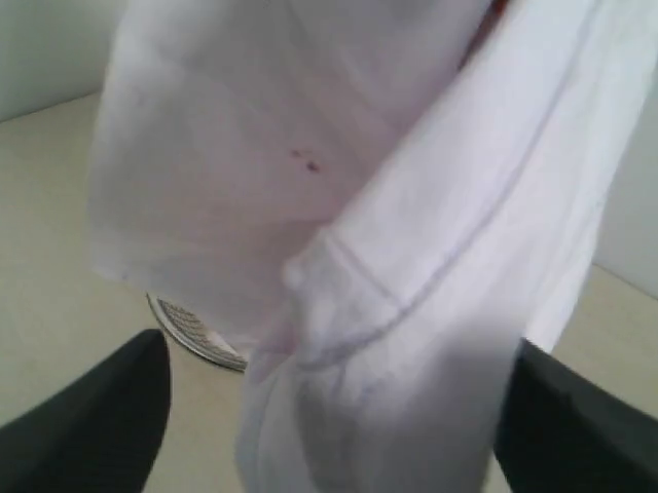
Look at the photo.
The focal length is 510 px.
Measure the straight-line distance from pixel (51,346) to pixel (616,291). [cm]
43.9 cm or so.
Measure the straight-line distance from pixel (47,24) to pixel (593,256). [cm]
64.6 cm or so.
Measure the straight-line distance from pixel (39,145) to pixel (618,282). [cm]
59.7 cm or so.
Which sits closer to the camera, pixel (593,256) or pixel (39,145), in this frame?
The nearer one is pixel (593,256).
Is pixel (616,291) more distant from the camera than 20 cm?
Yes
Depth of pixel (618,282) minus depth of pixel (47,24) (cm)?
My estimate is -18.6 cm.
